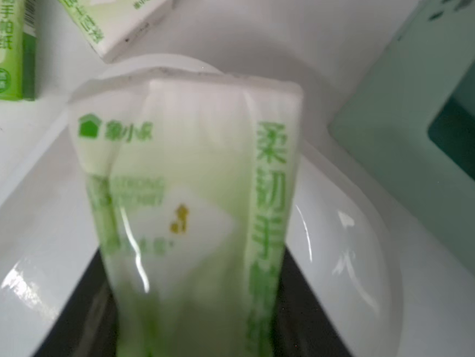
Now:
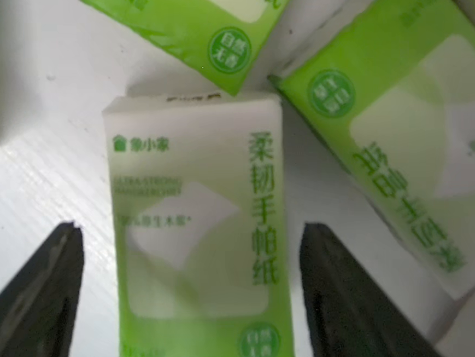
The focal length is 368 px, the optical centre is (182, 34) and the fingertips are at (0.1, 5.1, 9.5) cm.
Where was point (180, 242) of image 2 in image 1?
out of view
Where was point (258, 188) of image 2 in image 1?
[4, 0]
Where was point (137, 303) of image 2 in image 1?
out of view
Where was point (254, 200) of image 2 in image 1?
[2, 5]
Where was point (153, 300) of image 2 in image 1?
out of view
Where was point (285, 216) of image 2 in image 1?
[19, 17]
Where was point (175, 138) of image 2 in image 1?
out of view
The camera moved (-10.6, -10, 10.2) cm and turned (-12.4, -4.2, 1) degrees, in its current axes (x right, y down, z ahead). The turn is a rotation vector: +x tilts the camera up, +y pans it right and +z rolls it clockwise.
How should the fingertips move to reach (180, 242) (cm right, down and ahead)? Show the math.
In image 1: out of view, so can't triangulate
Estimated depth ~ 9.2 cm
Right of the camera ~ 0.0 cm
Down from the camera ~ 4.9 cm
From the fingertips = (right, down, depth) - fingertips = (0.0, 4.9, 9.2) - (0.1, 5.1, 9.5) = (-0.1, -0.2, -0.3) cm
If I closed now, would that point be between the fingertips? yes
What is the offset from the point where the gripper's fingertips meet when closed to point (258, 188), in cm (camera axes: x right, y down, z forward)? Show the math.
In image 1: (4, 0)
Lens distortion: small
Corrected for the turn = (4, 0) rotated by (12.4, 4.2, -1) degrees = (28, -78)
Parallax in y = -78 - 188 = -266 px
Pixels from centre = -78 - 34 = -112 px
Depth = (focal length * move down - pixels from centre * move ahead) / parallax = (368 * (-10) - (-112) * 10.2) / (-266) = (-3680 - (-1142.4)) / (-266) = -2537.6 / (-266) = 9.5 cm
Right of the camera ~ 2.0 cm
Down from the camera ~ 3.7 cm
From the fingertips = (right, down, depth) - fingertips = (2.0, 3.7, 9.5) - (0.1, 5.1, 9.5) = (1.9, -1.4, 0.0) cm
If I closed now, would that point be between the fingertips? maybe
